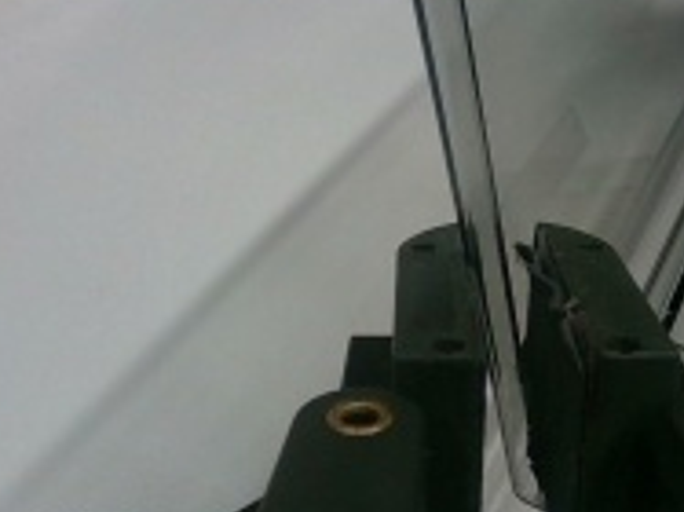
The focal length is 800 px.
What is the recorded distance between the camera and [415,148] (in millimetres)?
253

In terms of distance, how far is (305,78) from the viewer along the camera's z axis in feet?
0.926

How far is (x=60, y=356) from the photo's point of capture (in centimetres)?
20.1

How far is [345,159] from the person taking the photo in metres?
0.251

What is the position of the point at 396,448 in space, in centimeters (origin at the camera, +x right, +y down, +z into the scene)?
(0.5, 1.6, 6.6)

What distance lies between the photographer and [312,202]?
0.237 meters

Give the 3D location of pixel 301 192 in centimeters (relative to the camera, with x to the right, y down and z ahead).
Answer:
(-1.1, -1.9, 24.0)

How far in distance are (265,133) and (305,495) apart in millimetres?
208

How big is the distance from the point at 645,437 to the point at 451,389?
0.063 feet

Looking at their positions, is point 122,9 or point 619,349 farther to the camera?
point 122,9

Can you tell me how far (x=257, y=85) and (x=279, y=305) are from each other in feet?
0.330

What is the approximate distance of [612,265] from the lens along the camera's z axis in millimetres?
90

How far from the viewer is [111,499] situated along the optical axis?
0.174m

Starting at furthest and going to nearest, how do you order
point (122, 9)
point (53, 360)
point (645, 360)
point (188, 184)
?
point (122, 9), point (188, 184), point (53, 360), point (645, 360)

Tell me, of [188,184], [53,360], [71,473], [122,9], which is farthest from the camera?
[122,9]

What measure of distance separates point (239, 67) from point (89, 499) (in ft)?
0.541

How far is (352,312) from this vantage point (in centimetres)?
20.7

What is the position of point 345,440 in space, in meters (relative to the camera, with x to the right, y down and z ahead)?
(0.000, 0.016, 0.067)

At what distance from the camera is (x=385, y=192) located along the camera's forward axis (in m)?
0.239

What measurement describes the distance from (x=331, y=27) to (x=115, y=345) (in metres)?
0.158

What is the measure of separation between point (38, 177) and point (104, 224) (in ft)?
0.103

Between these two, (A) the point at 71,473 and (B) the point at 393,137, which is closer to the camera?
(A) the point at 71,473

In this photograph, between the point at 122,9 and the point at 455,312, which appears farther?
the point at 122,9
